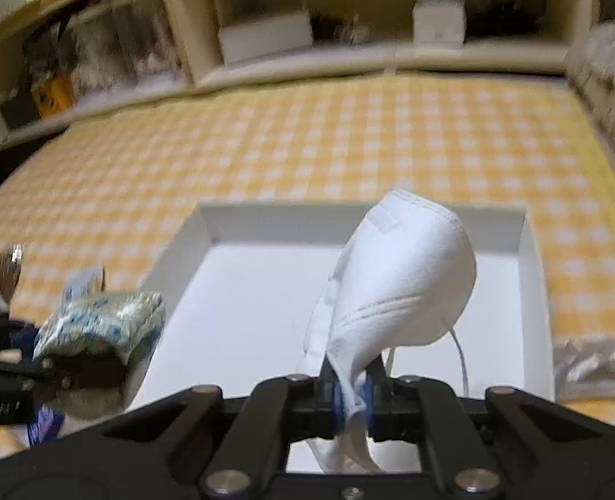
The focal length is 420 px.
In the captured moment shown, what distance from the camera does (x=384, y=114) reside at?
1.806ft

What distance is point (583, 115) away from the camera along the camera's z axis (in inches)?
18.55

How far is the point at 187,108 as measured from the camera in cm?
70.0

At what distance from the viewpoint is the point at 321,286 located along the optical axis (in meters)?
0.37

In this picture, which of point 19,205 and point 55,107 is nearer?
point 19,205

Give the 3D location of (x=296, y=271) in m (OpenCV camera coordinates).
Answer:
(-0.010, 0.019, 0.387)

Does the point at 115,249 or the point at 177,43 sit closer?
the point at 115,249

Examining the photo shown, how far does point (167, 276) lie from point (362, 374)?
31.6cm

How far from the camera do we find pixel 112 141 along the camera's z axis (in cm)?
69.0

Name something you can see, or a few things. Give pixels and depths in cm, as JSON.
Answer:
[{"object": "white box", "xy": [535, 269], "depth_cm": 27.6}, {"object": "white face mask", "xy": [404, 283], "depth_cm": 11.5}]

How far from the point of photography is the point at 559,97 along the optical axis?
510 millimetres

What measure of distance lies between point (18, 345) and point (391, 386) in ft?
0.78

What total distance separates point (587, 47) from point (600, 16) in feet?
0.52

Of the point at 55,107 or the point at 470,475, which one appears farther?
the point at 55,107

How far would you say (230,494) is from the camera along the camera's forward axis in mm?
53

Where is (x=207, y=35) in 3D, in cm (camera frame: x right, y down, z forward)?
(-20.2, -41.2, 73.4)

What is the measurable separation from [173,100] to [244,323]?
557 millimetres

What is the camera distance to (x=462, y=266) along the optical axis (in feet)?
0.40
